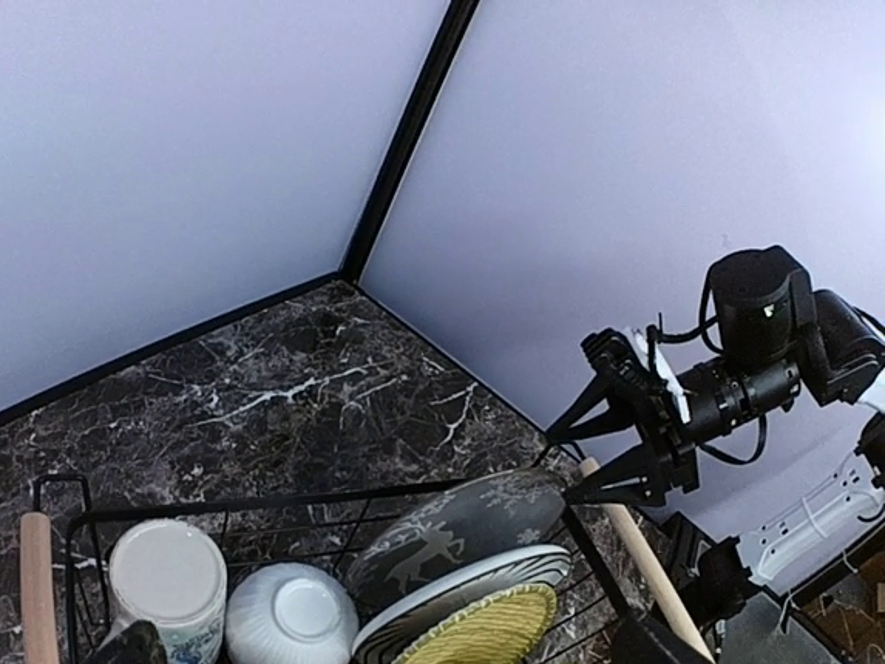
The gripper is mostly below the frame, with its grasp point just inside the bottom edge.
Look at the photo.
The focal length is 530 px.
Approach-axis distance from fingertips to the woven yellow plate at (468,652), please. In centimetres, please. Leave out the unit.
21.9
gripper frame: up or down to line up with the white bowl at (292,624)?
down
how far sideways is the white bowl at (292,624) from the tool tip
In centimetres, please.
left by 6.8
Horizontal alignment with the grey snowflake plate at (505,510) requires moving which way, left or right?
right
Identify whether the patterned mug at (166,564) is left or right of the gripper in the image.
left
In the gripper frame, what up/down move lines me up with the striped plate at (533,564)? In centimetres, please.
down by 20.2
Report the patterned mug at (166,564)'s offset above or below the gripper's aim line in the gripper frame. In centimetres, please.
down by 14.0
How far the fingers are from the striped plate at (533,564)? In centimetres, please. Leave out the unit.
32.4
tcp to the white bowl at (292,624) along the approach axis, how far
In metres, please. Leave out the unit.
0.197
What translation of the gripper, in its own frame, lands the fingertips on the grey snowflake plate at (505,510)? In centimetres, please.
right by 10.4, then down by 19.1, then forward by 28.1
